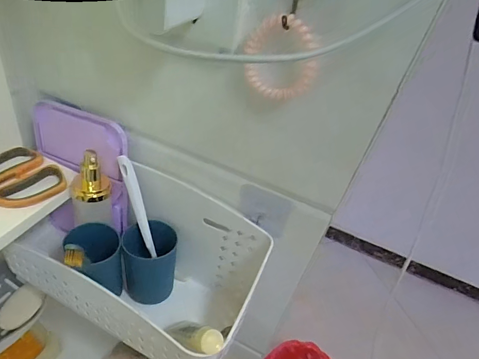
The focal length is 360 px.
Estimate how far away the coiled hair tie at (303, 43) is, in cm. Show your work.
Edge pixels: (281, 14), (281, 99)
Actual size ≈ 6.5 cm
Size in pixels = 99 - 14 = 85 px
Distance from the camera = focal length · actual size / size in pixels = 360 · 6.5 / 85 = 27.5 cm
